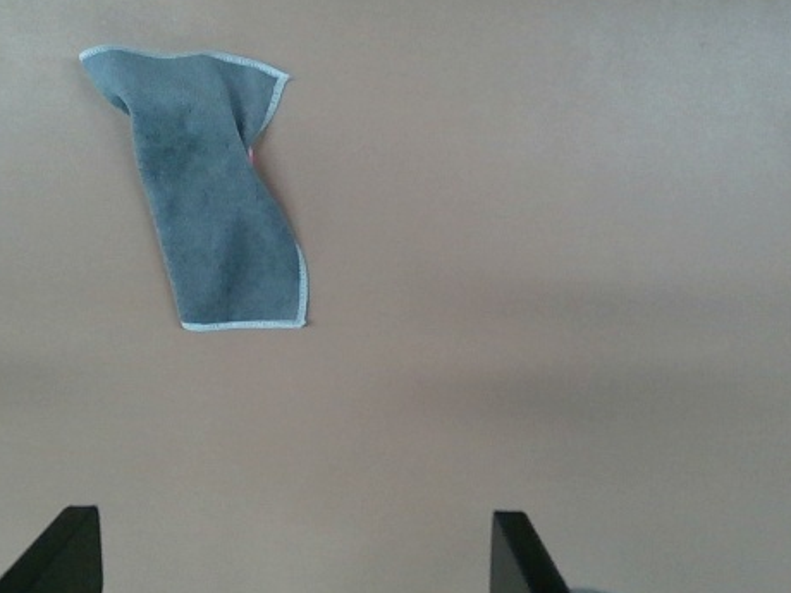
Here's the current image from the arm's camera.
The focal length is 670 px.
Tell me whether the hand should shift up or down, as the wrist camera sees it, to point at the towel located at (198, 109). up
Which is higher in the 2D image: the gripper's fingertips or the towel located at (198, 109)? the towel located at (198, 109)
